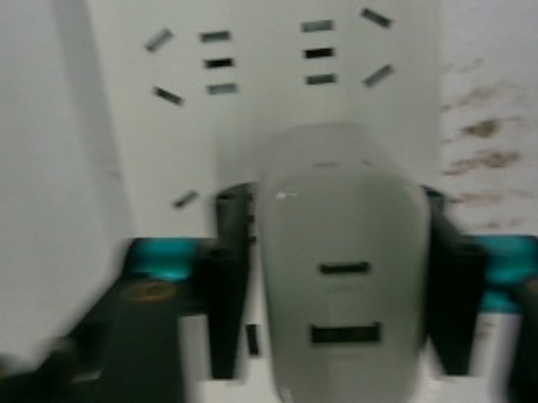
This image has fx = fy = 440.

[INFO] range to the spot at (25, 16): 137 mm.
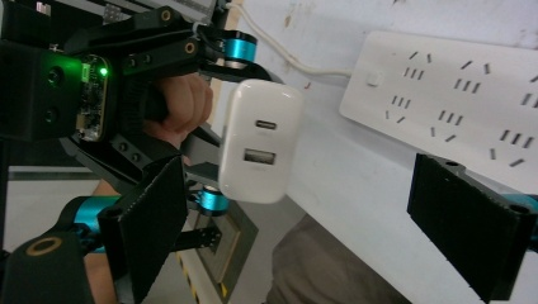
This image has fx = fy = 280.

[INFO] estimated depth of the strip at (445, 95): 213 mm.
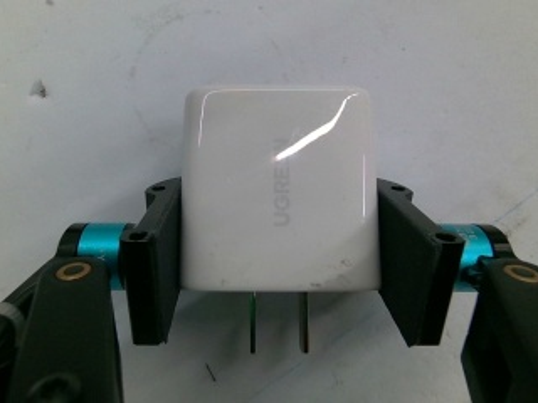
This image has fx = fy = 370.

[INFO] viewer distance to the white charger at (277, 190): 74 mm.
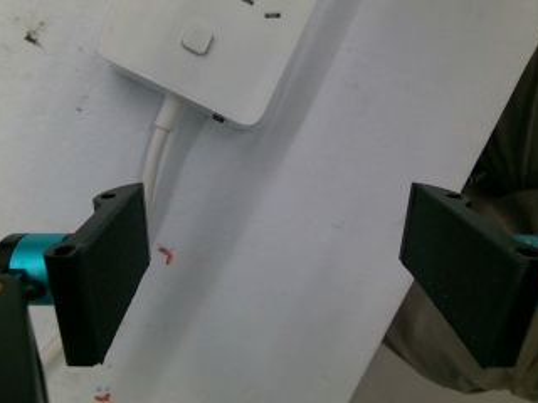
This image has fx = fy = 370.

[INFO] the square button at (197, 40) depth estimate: 167 mm.
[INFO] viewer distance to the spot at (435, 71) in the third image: 121 mm.
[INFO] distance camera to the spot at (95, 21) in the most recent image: 186 mm.
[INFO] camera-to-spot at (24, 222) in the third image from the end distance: 1743 mm.
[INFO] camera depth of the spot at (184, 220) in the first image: 125 mm.
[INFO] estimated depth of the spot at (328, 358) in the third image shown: 104 mm.
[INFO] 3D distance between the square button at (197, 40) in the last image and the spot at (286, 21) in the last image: 44 mm.
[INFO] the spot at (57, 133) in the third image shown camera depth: 109 mm.
